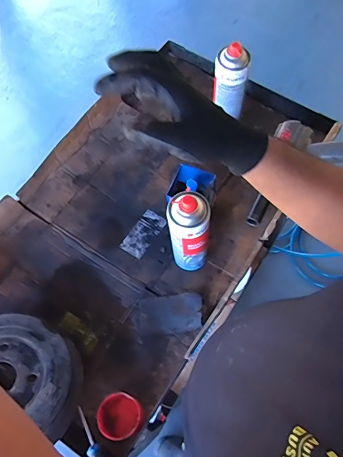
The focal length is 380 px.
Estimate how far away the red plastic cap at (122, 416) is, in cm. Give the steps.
Opposite edges: (120, 391), (119, 441)
True span: about 8.0 cm
Span in pixels = sqrt((120 - 119)^2 + (441 - 391)^2) = 50 px
Distance from the camera = focal length * true span / span in pixels = 380 * 8.0 / 50 = 60.8 cm
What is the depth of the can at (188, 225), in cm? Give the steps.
Opposite edges: (189, 191), (182, 269)
True span: about 13.3 cm
Span in pixels = sqrt((189 - 182)^2 + (269 - 191)^2) = 78 px
Distance from the camera = focal length * true span / span in pixels = 380 * 13.3 / 78 = 64.8 cm
